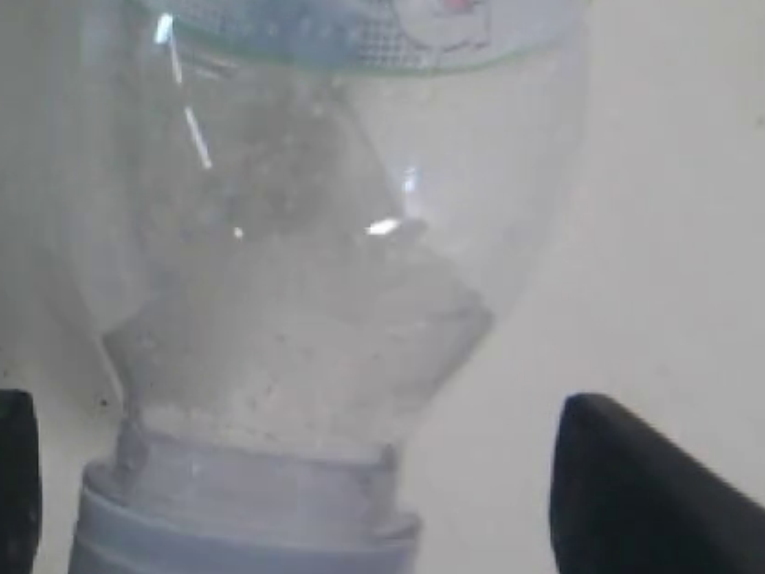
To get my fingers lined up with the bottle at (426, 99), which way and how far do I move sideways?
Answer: Right 0.025 m
